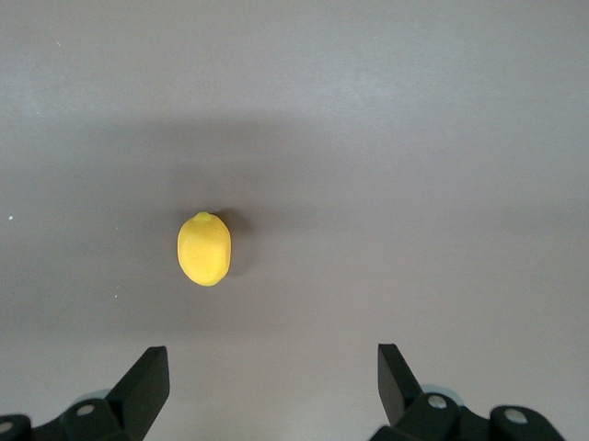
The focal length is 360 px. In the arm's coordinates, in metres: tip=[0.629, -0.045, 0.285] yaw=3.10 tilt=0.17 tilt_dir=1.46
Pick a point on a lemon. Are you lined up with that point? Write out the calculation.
Lemon: pixel (203, 236)
Spot straight below the gripper: (288, 204)
Offset right in the image ≈ -0.094 m
Offset up in the image ≈ -0.024 m
Image right, in the arm's axes = (cos(yaw), sin(yaw)) = (cos(3.10), sin(3.10)) = (-0.999, 0.042)
Image up, in the arm's axes = (-sin(yaw), cos(yaw)) = (-0.042, -0.999)
Move = offset right * image right + offset up * image up = -0.094 * (-0.999, 0.042) + (-0.024) * (-0.042, -0.999) = (0.095, 0.020) m
New position = tip + move = (0.629, -0.045) + (0.095, 0.020) = (0.724, -0.025) m
Distance to move = sqrt(0.095^2 + 0.020^2) = 0.097 m
Lined up (within 0.02 m)? 0.097 >= 0.02, so no
